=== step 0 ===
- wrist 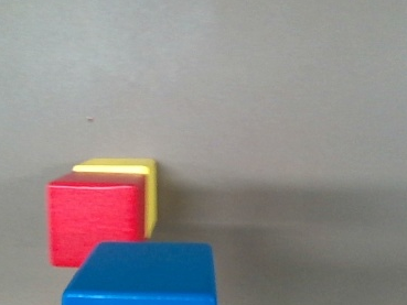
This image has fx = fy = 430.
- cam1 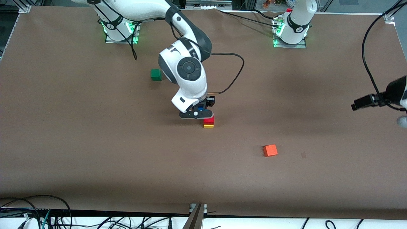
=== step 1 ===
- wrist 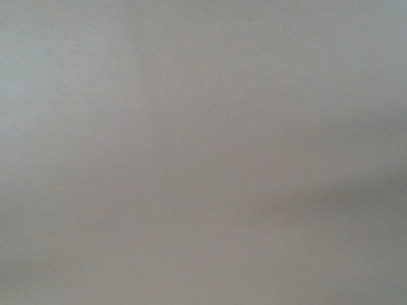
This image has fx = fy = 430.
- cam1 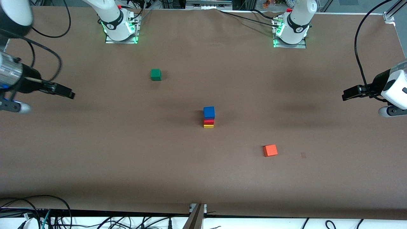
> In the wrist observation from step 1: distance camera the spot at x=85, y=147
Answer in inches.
Around 21.3 inches
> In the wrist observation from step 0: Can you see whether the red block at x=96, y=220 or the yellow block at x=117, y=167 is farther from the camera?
The yellow block
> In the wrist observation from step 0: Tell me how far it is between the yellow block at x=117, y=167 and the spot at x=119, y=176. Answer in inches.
Around 1.1 inches
